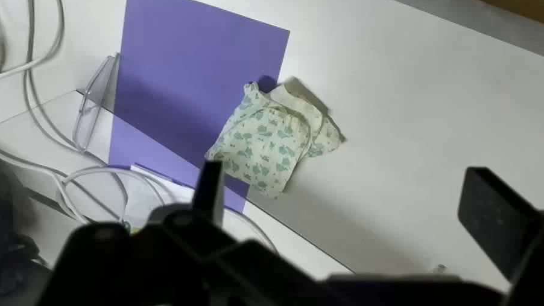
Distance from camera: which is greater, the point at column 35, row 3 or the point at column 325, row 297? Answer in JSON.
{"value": "point at column 35, row 3"}
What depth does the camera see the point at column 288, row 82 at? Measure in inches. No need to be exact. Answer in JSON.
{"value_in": 26}
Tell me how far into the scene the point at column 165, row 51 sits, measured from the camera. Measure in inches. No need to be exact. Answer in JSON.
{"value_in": 27}
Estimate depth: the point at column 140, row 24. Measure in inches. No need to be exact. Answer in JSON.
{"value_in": 26}
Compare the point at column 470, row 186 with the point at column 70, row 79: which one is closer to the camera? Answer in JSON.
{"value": "point at column 470, row 186"}
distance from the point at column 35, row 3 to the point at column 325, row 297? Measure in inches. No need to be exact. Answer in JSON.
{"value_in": 31}
